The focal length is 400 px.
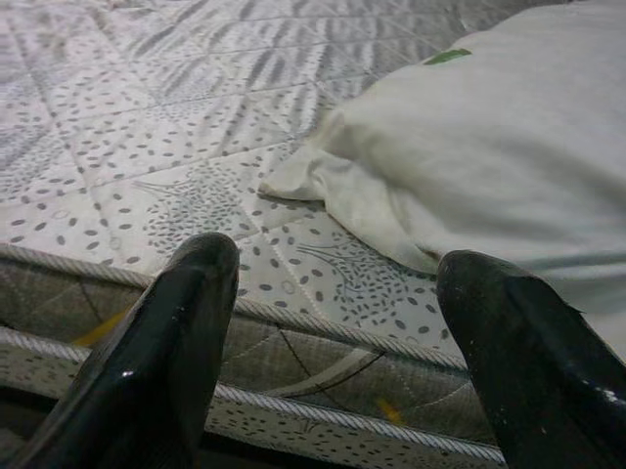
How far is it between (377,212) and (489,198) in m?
0.094

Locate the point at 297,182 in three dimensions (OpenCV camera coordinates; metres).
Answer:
(-0.016, -0.045, 0.346)

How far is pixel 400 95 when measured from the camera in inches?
12.69

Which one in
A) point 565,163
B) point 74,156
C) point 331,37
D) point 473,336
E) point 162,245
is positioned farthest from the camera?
point 331,37

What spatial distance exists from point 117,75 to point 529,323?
0.496 m

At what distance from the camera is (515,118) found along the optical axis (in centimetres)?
26.9

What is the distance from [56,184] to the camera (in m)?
0.318

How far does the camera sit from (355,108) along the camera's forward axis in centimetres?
33.6

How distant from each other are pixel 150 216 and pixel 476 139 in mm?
250

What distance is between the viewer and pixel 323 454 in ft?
1.243

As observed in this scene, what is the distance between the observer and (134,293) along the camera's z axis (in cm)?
27.2

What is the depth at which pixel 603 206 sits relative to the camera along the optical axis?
0.229 meters

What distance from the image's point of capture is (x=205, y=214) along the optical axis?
0.323 metres

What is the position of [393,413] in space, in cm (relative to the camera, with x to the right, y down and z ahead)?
(5.6, 13.1, 28.8)

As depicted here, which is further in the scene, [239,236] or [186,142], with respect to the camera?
[186,142]

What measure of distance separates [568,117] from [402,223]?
5.19 inches

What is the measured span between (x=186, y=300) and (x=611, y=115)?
29.7cm

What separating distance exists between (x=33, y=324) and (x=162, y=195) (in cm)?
13.1

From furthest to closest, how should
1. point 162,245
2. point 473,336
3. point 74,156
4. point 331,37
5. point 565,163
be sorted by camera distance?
point 331,37 > point 74,156 > point 162,245 > point 565,163 > point 473,336

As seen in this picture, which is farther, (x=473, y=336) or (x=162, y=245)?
(x=162, y=245)

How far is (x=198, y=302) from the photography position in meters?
0.070

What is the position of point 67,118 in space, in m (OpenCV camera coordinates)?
(-0.236, -0.109, 0.377)

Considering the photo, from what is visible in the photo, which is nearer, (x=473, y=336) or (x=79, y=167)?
(x=473, y=336)
